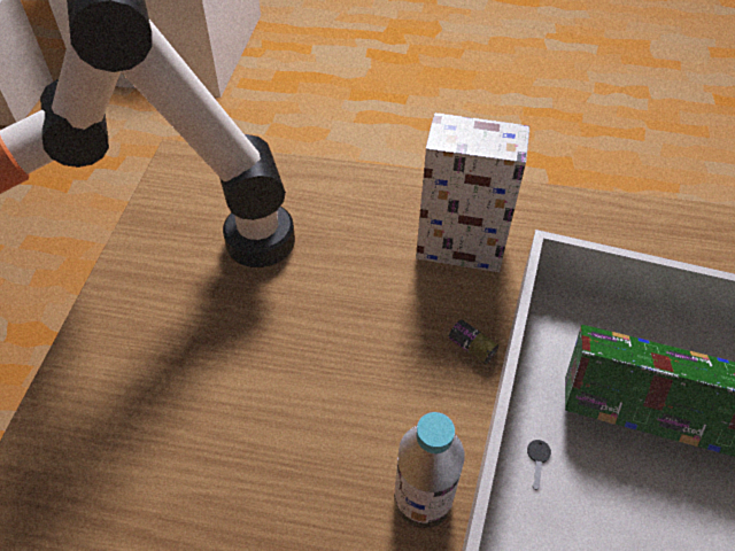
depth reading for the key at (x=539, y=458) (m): 0.690
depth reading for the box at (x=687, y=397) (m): 0.653
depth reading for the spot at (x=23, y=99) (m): 2.121
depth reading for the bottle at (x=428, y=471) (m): 0.566
